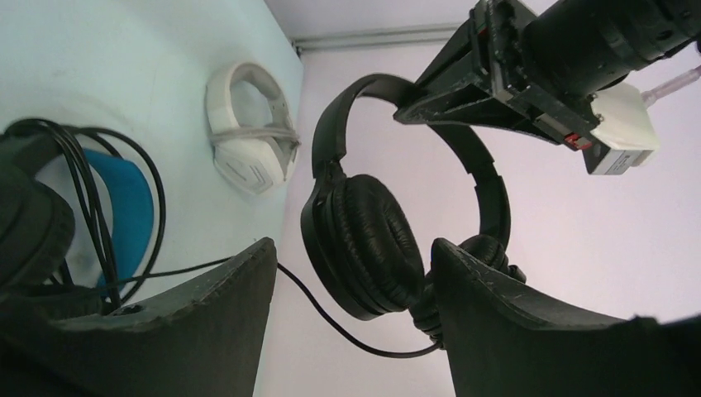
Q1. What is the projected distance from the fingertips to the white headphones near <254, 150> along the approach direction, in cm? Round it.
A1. 29 cm

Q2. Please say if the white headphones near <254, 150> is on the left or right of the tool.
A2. left

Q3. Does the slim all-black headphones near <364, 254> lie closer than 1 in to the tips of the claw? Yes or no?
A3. yes

